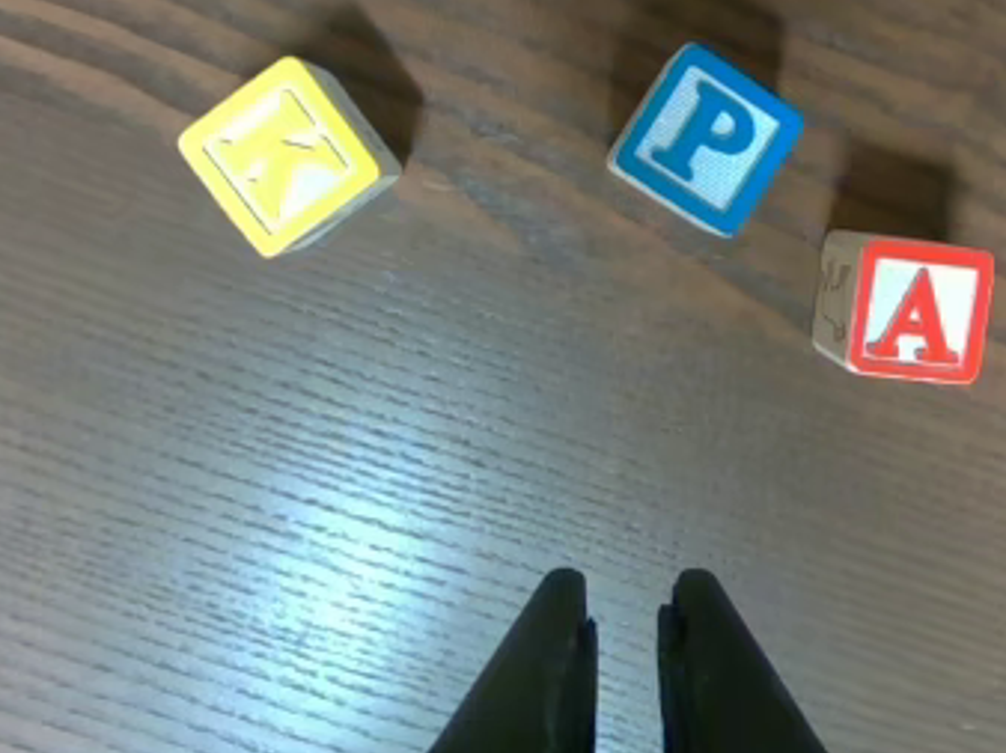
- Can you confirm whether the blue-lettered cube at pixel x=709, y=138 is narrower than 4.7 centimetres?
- yes
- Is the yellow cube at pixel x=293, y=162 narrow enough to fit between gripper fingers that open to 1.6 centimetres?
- no
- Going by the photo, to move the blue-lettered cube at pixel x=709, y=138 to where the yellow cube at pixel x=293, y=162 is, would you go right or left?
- left
